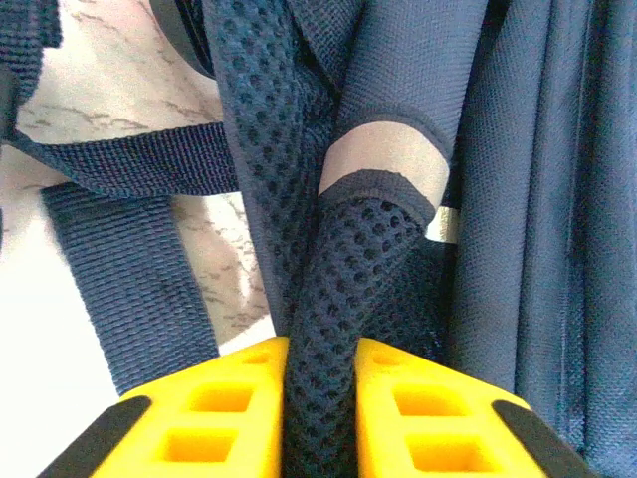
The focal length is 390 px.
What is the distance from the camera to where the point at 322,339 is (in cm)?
6.9

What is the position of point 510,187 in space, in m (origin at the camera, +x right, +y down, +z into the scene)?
(0.053, -0.014, 0.106)

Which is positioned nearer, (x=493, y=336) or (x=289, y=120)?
(x=289, y=120)

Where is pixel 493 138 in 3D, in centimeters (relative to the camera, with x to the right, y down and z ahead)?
(4.8, -2.7, 10.6)

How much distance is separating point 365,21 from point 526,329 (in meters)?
0.094

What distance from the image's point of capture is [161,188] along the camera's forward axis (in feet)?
0.359

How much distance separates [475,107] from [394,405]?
85 mm

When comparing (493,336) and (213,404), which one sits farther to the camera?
(493,336)

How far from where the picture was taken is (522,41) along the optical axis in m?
0.106

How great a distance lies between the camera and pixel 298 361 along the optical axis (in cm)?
6.9

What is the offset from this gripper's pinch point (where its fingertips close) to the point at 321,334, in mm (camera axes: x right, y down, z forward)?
(0, -13, -26)

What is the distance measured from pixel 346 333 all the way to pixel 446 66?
57 mm

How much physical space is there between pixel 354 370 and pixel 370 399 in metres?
0.010

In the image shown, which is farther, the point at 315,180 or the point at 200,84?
the point at 200,84

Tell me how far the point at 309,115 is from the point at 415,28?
0.027 meters

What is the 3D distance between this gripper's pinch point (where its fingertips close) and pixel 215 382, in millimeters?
32

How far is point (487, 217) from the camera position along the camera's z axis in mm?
107

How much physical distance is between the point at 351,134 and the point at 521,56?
0.065 meters

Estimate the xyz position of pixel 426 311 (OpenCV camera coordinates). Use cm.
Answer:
(3.2, 2.1, 11.3)

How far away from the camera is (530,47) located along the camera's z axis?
0.107 metres

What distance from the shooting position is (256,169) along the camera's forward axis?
74 mm

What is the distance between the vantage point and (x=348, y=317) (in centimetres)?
7.0

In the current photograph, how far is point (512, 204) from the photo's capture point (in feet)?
0.348

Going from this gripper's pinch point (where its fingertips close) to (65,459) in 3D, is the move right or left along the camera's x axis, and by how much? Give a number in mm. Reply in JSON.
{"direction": "left", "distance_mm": 34}
